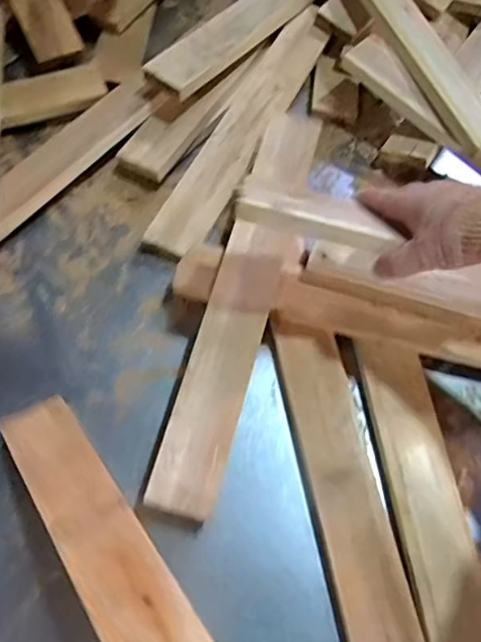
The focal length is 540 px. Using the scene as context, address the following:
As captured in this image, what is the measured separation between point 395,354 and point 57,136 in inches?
22.44

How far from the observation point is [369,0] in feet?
2.802

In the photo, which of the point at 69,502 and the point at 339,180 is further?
the point at 339,180

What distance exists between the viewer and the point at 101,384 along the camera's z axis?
0.623 m

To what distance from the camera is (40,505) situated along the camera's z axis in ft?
1.640

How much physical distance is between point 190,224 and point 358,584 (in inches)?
18.12

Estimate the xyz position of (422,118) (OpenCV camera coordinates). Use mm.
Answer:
(258, -285, 772)

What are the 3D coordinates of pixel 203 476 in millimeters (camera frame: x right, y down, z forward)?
(-37, 156, 543)

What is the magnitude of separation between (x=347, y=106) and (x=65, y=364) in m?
0.589

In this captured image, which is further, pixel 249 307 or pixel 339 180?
pixel 339 180

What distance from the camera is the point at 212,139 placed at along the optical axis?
79.8 centimetres

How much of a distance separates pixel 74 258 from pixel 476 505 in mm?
562

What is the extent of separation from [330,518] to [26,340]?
39.8 centimetres

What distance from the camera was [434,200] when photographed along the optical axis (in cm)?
51.2

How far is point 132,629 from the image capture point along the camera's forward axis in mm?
414

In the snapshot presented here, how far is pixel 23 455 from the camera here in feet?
1.774

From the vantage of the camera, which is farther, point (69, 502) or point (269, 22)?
point (269, 22)

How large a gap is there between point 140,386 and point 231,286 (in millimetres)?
156

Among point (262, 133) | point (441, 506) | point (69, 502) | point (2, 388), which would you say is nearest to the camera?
point (69, 502)

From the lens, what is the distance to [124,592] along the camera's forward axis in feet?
1.429

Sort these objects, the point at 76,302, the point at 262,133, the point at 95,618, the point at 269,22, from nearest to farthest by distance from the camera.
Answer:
the point at 95,618 → the point at 76,302 → the point at 262,133 → the point at 269,22

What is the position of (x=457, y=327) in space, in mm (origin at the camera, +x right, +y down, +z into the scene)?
(263, 9, 654)

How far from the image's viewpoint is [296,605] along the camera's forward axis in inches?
20.61
